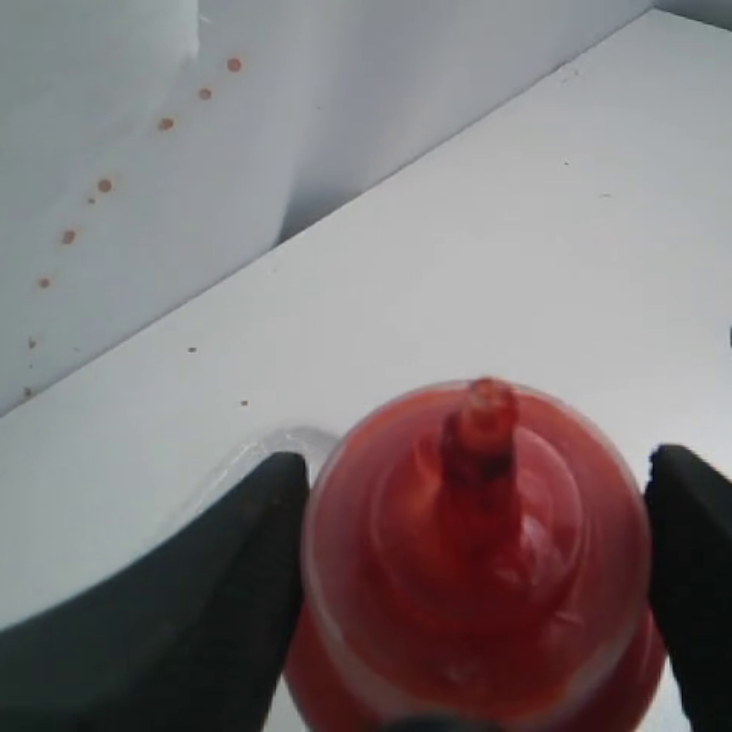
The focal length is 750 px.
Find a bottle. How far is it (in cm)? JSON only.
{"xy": [471, 566], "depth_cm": 9.3}
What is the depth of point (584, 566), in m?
0.10
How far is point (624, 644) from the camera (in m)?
0.10
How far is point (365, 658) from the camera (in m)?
0.09
